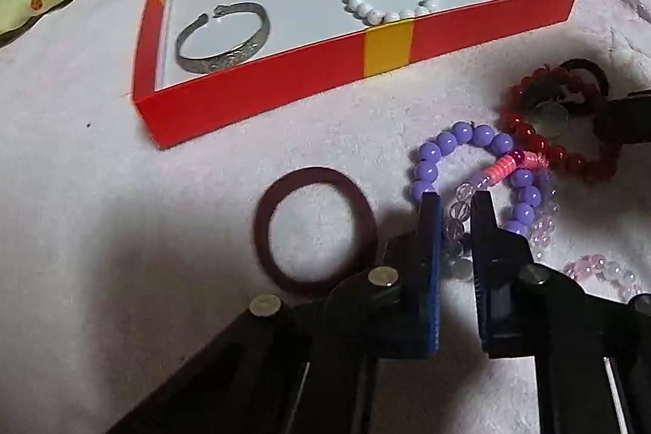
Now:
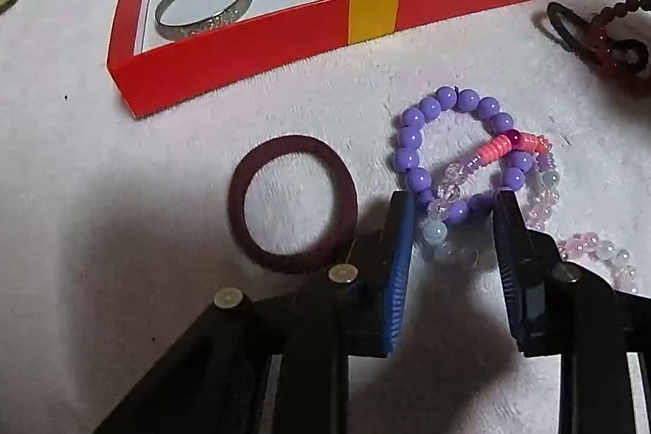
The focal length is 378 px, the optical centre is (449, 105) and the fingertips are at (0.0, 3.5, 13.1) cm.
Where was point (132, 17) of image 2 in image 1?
[153, 48]
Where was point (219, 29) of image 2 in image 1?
[240, 64]
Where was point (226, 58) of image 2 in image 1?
[247, 91]
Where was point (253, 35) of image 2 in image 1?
[273, 70]
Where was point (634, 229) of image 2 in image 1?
[640, 252]
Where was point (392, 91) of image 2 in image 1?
[407, 123]
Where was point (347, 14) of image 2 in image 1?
[363, 49]
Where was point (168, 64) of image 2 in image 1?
[191, 97]
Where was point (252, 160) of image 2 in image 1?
[275, 191]
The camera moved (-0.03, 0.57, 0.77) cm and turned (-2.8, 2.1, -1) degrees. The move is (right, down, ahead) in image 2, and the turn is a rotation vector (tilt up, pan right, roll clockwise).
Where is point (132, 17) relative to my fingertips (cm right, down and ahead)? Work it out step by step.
Match in image 1: (153, 48)
Lens distortion: too large to triangulate
Depth by eye: about 15.1 cm
Right of the camera: about -17.7 cm
Down from the camera: about -4.9 cm
Offset = (right, down, depth) - fingertips = (-17.7, -4.9, 15.1) - (0.0, 3.5, 13.1) = (-17.7, -8.4, 2.0) cm
If I closed now, would that point be between the fingertips? no
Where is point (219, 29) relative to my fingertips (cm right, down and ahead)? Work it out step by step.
Match in image 1: (240, 64)
Lens distortion: too large to triangulate
Depth by eye: about 12.9 cm
Right of the camera: about -9.3 cm
Down from the camera: about -3.0 cm
Offset = (right, down, depth) - fingertips = (-9.3, -3.0, 12.9) - (0.0, 3.5, 13.1) = (-9.3, -6.5, -0.2) cm
If I closed now, would that point be between the fingertips? no
